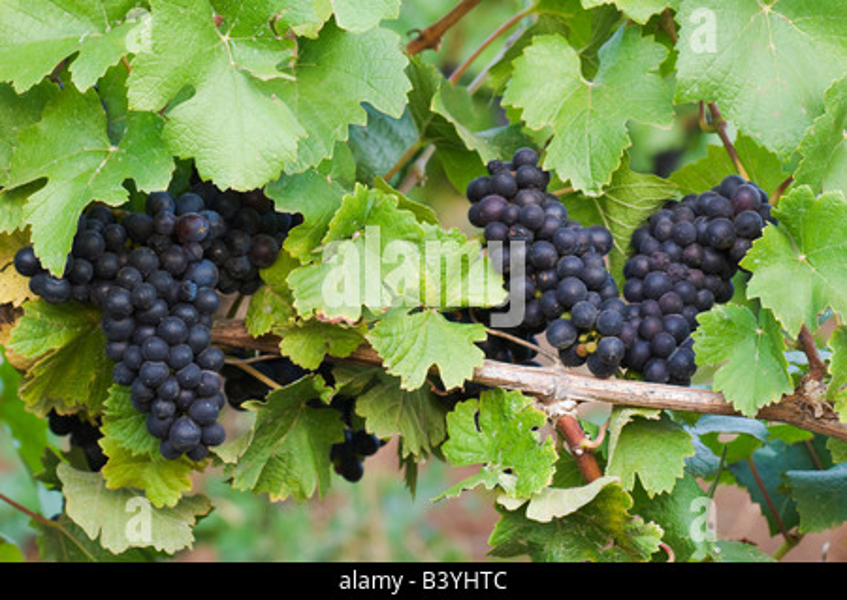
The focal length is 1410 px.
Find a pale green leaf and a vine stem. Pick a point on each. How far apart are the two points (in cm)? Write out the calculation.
Pale green leaf: at (590, 102), depth ≈ 75.5 cm
Vine stem: at (725, 138), depth ≈ 79.2 cm
Gap in the image plane ≈ 8.2 cm
Depth gap = 79.2 - 75.5 = 3.7 cm
Distance = √(gap in the image plane² + depth gap²) = √(8.2² + 3.7²) = 9.0 cm
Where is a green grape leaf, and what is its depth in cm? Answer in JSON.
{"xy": [580, 533], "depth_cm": 73.3}
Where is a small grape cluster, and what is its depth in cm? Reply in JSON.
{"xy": [168, 298], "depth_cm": 70.9}
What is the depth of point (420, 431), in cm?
77.4
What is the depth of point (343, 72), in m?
0.723
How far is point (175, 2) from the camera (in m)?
0.678
